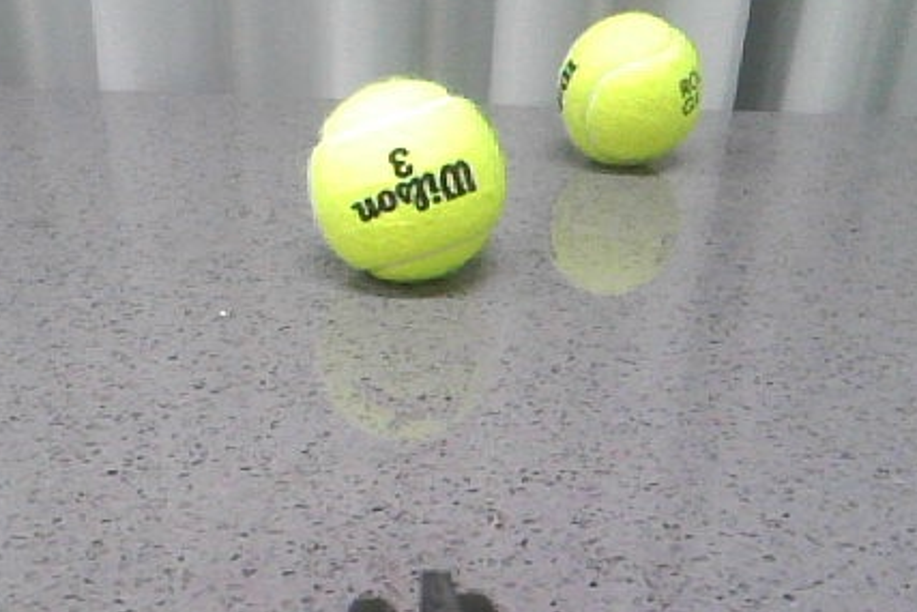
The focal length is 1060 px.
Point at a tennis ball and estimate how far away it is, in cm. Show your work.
Pixel: (404, 168)
Opposite edges: (369, 270), (445, 88)
Apparent size = sqrt((445 - 369)^2 + (270 - 88)^2) = 197 px
Physical size: about 6.3 cm
Distance from the camera = focal length * physical size / apparent size = 1060 * 6.3 / 197 = 33.9 cm
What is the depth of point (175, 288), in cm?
35.6
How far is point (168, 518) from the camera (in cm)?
24.1
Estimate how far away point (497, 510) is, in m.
0.248
